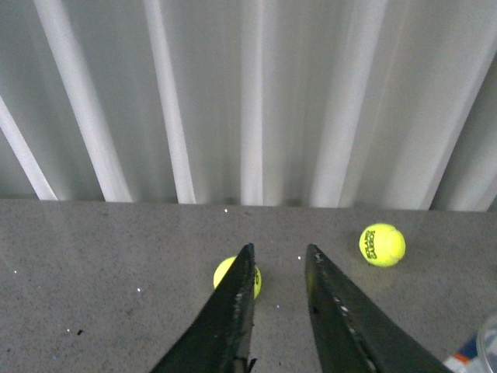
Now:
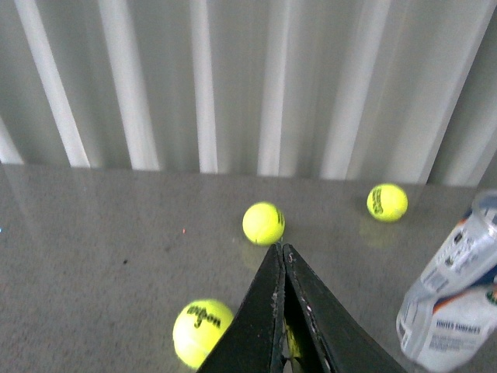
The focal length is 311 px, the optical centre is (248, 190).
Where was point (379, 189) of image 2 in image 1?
[372, 230]
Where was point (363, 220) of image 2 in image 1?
[354, 263]
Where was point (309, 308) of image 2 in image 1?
on the gripper
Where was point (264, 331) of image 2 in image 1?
on the gripper
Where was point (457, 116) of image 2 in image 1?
[465, 138]
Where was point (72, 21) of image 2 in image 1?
[16, 46]
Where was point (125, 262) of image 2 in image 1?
[79, 332]
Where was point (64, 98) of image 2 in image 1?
[17, 132]
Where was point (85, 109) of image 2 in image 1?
[44, 141]
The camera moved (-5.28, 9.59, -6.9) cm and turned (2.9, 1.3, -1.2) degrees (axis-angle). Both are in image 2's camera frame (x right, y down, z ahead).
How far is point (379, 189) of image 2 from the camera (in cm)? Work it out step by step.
Match in image 1: (372, 230)
Lens distortion: small
Without the rotation = (372, 230) rotated by (-2.9, -1.3, 1.2) degrees = (364, 248)
Disparity in y = 248 - 189 = 59 px
Pixels from centre = 248 - 190 = 58 px
Depth = (focal length * move down - pixels from centre * move ahead) / disparity = (311 * 9.59 - 58 * (-6.9)) / 59 = (2982.49 - (-400.2)) / 59 = 3382.69 / 59 = 57.3 cm
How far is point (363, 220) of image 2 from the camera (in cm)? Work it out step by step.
Match in image 1: (354, 263)
Lens distortion: small
Without the rotation = (354, 263) rotated by (-2.9, -1.3, 1.2) degrees = (346, 281)
Disparity in y = 281 - 220 = 61 px
Pixels from centre = 281 - 190 = 91 px
Depth = (focal length * move down - pixels from centre * move ahead) / disparity = (311 * 9.59 - 91 * (-6.9)) / 61 = (2982.49 - (-627.9)) / 61 = 3610.39 / 61 = 59.2 cm
